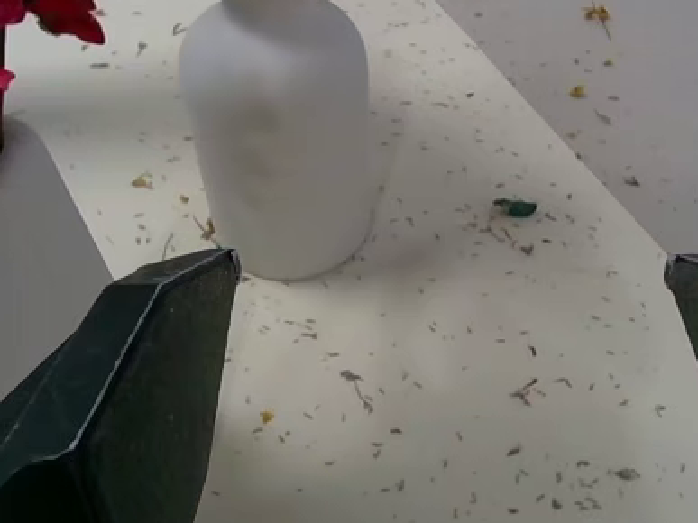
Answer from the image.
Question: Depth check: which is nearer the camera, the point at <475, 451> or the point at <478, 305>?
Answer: That's the point at <475, 451>.

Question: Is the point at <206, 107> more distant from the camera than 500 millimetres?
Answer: No.

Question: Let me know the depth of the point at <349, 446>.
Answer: 270 millimetres, roughly.

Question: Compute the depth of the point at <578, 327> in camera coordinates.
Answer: 307 millimetres, roughly.

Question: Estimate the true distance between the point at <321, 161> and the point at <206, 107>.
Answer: approx 48 millimetres

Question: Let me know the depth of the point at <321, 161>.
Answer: Roughly 279 millimetres.

